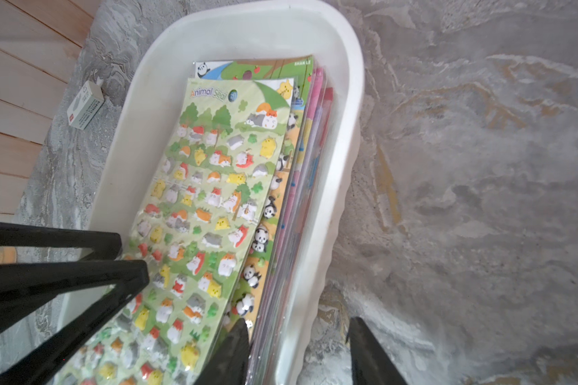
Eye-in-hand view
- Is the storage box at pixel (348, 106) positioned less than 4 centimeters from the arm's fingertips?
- no
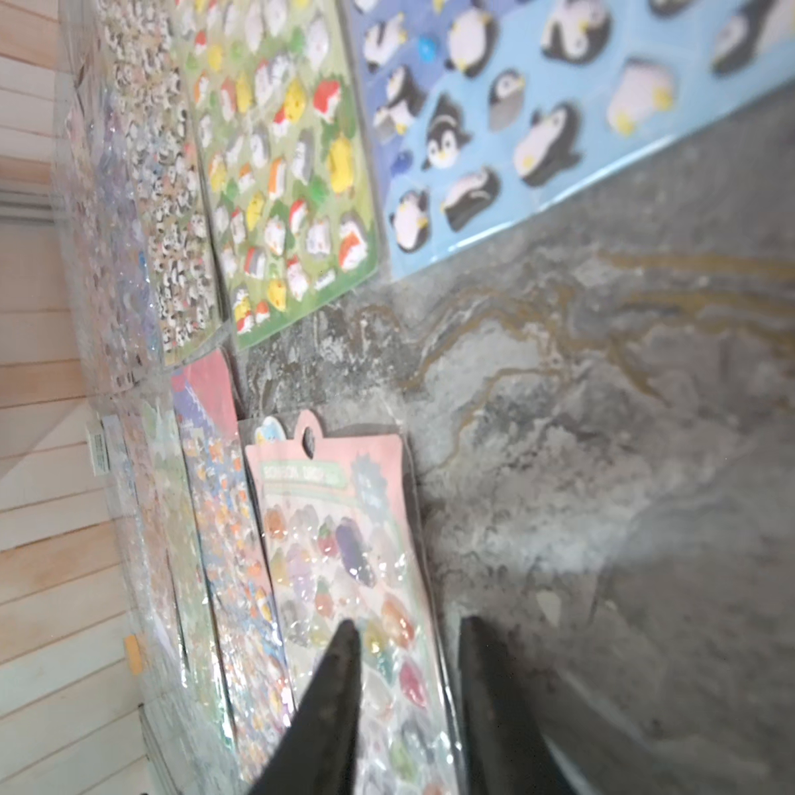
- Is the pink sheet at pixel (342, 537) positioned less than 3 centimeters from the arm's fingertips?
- no
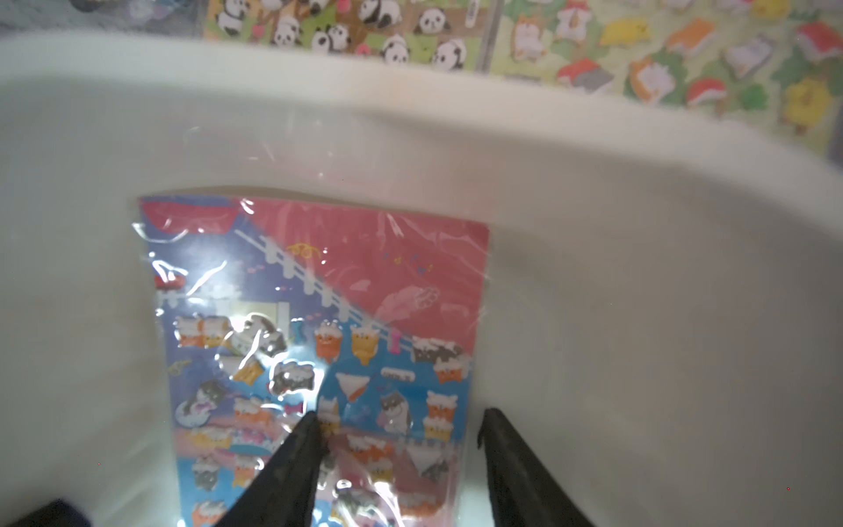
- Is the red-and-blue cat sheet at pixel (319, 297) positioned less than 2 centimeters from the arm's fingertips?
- no
